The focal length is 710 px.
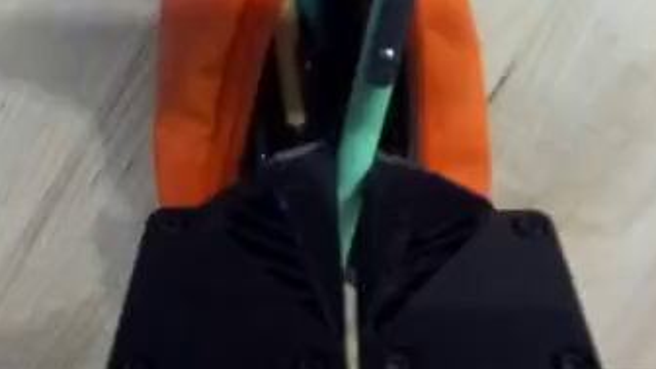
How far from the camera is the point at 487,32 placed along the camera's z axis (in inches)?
11.55

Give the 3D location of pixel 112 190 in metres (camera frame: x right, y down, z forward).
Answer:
(-0.084, 0.002, 0.283)

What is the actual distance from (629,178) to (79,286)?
0.800 ft

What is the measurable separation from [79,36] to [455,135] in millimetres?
144

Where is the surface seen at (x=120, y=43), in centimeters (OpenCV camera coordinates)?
(-7.8, -5.3, 26.7)

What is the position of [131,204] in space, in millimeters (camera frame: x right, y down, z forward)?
(-77, 7, 286)

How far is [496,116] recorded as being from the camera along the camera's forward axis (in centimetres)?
30.5

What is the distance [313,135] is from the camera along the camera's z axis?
0.847 feet

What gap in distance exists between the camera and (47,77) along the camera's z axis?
0.872 feet

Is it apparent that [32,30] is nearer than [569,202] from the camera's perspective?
Yes

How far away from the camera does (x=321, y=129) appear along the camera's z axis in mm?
258

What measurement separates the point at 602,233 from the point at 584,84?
0.234ft

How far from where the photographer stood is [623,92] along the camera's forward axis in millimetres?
314

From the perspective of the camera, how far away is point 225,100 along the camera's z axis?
19.5cm

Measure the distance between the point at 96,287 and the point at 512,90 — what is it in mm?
190

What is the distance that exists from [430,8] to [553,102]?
0.129 m

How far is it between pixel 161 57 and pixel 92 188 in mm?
91

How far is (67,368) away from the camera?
0.984 feet

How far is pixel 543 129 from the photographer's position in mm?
311
